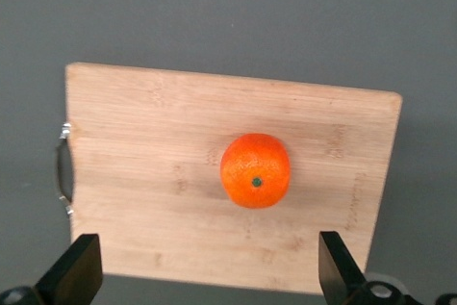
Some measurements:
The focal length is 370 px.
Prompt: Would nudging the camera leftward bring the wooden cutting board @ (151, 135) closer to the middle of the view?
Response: Yes.

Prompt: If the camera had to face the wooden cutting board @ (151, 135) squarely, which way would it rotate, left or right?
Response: Left.

